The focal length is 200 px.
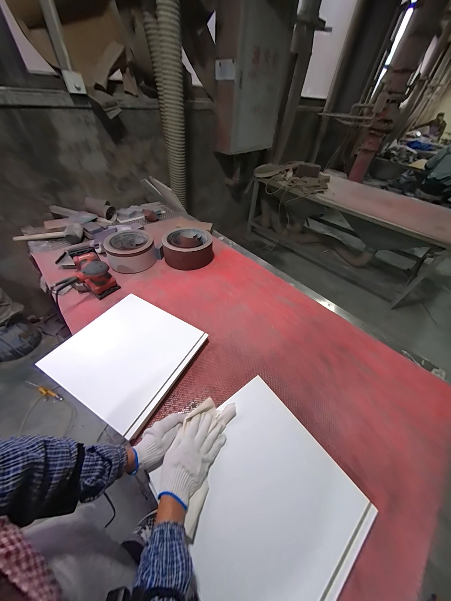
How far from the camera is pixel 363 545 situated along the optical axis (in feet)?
1.389

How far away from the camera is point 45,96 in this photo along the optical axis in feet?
3.265

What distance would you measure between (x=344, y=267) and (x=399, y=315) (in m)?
0.744

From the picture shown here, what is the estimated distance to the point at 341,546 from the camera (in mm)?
400

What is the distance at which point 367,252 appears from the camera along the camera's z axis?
2.217m

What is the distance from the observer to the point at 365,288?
84.29 inches

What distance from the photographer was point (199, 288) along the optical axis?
883 millimetres

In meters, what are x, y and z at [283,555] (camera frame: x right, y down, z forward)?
(0.114, 0.496, 0.392)

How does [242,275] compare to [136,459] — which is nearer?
[136,459]

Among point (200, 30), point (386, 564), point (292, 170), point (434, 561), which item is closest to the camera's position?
point (386, 564)

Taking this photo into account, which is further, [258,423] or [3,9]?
[3,9]

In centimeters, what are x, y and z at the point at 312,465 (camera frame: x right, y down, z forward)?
(21.2, 40.1, 48.8)

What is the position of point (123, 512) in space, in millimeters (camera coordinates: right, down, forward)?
(-439, 915, 866)

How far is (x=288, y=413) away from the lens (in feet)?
1.869

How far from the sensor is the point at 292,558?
1.272 ft

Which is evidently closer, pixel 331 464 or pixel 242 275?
pixel 331 464

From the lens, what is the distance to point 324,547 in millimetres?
394

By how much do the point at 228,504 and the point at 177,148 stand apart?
93.27 inches

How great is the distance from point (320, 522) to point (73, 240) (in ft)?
4.793

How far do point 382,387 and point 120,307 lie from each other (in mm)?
944

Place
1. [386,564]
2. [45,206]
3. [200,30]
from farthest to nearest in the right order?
[200,30], [45,206], [386,564]

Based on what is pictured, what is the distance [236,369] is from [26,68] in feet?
5.482

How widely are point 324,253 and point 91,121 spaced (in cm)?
246.4
